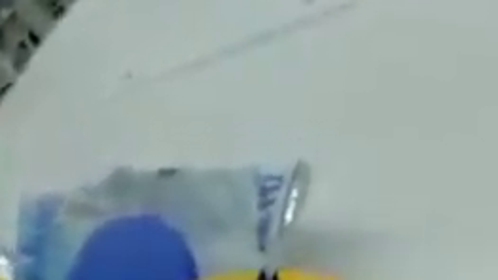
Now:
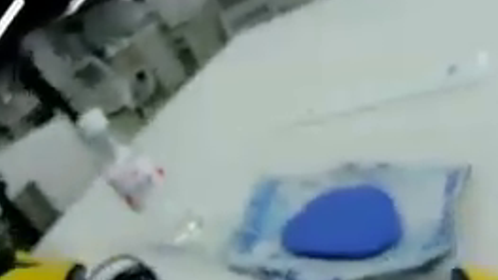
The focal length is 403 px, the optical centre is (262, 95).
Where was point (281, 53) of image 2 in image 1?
[117, 3]
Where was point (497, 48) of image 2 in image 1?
out of view
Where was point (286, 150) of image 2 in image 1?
[93, 141]
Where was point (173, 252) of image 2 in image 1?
out of view
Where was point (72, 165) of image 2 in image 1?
out of view
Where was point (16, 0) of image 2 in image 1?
out of view
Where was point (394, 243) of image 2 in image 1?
out of view
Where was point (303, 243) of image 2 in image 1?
out of view
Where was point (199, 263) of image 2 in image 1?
out of view
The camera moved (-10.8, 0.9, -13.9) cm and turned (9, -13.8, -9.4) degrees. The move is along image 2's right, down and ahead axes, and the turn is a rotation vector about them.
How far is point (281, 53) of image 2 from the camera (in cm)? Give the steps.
Same point in image 1: (117, 3)
Lens distortion: too large to triangulate
Estimated depth ≈ 86.4 cm
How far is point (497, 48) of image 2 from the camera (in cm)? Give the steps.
Same point in image 1: out of view, so can't triangulate
Estimated depth ≈ 42.3 cm
